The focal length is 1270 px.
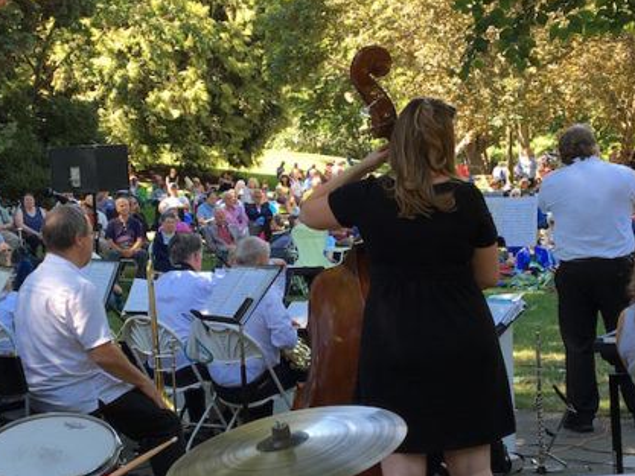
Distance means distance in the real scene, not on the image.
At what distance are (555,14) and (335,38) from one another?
2705cm

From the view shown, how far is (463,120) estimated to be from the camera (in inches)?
1183

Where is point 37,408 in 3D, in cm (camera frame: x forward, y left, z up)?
(601, 134, -81)

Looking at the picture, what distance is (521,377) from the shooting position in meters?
10.2

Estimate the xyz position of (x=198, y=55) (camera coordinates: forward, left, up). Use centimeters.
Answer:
(4042, 377, 578)

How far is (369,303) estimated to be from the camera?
4299mm

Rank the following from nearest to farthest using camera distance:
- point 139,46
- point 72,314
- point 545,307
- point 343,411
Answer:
1. point 343,411
2. point 72,314
3. point 545,307
4. point 139,46

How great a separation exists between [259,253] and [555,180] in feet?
5.96

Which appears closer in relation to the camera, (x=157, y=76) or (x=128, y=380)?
(x=128, y=380)

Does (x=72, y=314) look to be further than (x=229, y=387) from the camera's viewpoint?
No

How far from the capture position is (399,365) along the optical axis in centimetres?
417

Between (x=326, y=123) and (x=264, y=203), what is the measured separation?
21.0m

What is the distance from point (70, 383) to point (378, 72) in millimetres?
2124

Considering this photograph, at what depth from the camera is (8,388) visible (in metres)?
6.41

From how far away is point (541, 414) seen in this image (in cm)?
797

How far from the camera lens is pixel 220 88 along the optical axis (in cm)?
4086

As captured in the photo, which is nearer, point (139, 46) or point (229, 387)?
point (229, 387)

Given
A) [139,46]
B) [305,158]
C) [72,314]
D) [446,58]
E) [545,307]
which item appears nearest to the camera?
[72,314]

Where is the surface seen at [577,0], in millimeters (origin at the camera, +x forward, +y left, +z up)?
(6955, -1410, 1284)

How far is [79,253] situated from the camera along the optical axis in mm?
5853

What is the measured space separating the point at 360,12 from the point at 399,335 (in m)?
26.9

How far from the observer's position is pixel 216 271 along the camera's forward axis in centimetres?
818

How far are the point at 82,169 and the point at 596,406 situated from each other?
7000 millimetres
